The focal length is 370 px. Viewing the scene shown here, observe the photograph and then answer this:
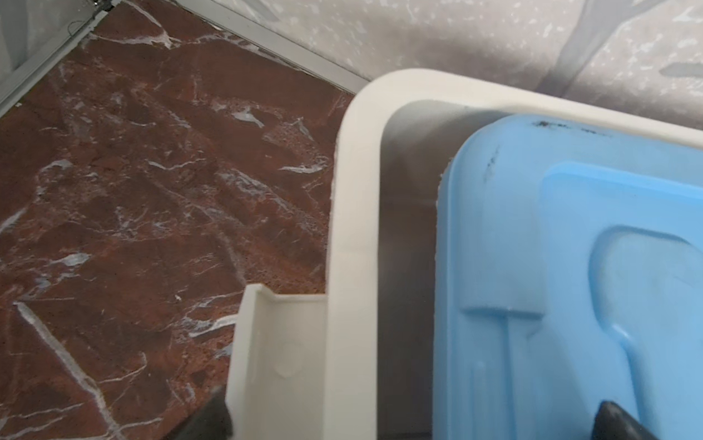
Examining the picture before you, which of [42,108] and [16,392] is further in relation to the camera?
[42,108]

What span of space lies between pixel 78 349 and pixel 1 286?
0.056 meters

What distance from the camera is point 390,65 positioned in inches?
13.64

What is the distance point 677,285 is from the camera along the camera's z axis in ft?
0.348

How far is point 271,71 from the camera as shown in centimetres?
33.2

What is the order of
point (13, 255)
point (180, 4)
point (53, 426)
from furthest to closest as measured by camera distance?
point (180, 4) > point (13, 255) > point (53, 426)

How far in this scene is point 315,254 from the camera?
0.283 metres

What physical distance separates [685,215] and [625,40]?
0.625 feet

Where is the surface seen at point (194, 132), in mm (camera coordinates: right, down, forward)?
(-115, -62, 301)

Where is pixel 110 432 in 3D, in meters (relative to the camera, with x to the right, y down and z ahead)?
(-0.129, 0.109, 0.232)

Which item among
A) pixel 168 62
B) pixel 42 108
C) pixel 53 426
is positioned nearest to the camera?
pixel 53 426

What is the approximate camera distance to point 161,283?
0.262 m

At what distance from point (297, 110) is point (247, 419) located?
10.12 inches

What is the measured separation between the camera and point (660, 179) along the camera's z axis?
115 mm

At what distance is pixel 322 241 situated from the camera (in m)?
0.288

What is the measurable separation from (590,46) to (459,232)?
24.9 centimetres

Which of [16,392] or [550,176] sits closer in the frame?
[550,176]

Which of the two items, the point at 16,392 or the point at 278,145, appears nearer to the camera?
the point at 16,392

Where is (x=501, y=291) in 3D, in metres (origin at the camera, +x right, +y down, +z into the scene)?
(0.040, 0.018, 0.095)

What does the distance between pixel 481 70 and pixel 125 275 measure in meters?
0.300

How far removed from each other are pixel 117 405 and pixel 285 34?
0.993ft

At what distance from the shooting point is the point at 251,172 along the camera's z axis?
0.977 feet

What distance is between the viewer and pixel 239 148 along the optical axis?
0.303 metres
